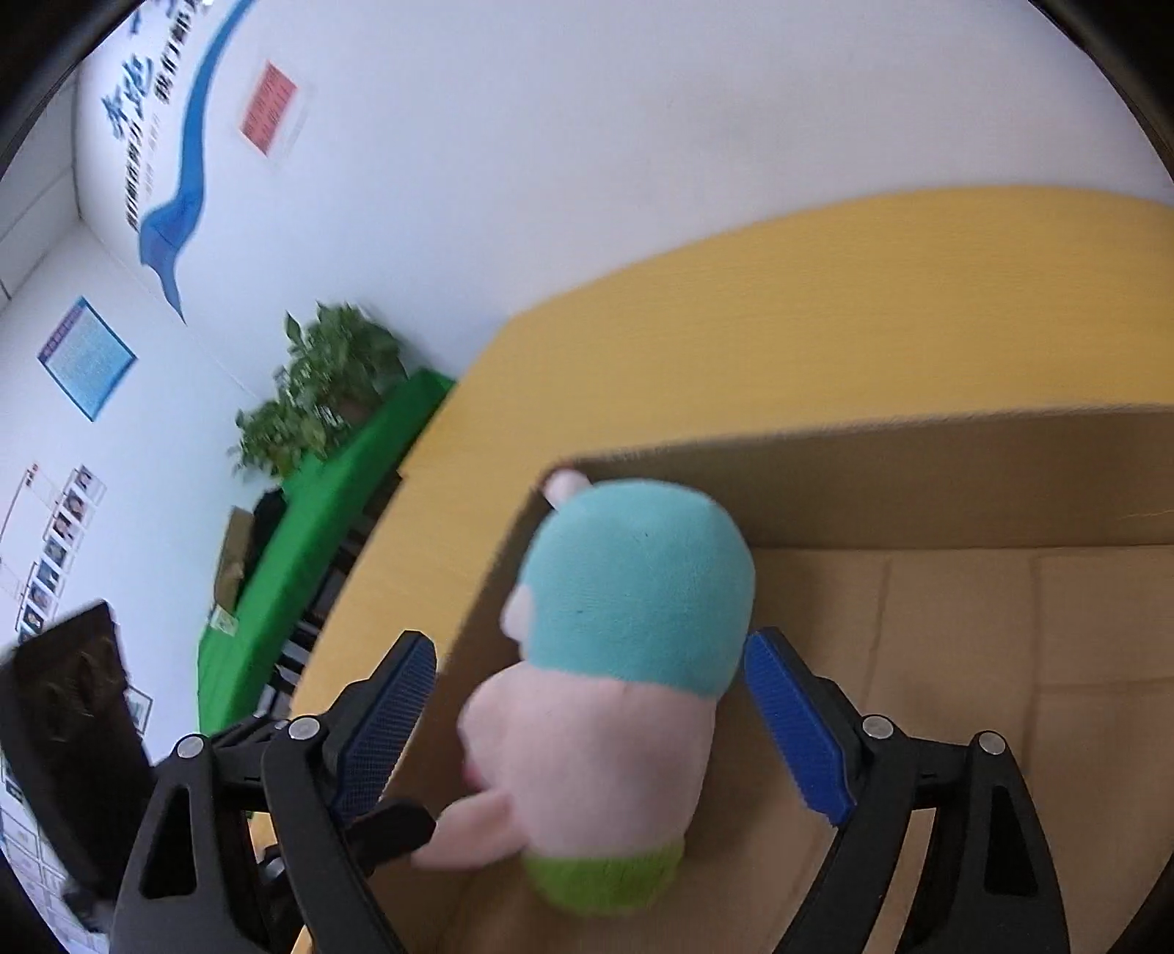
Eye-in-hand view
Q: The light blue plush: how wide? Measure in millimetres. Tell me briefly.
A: I'd put it at 83 mm.
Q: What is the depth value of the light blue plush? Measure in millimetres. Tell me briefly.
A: Its depth is about 141 mm.
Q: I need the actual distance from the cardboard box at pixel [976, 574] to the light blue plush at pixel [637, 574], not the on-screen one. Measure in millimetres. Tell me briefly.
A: roughly 147 mm
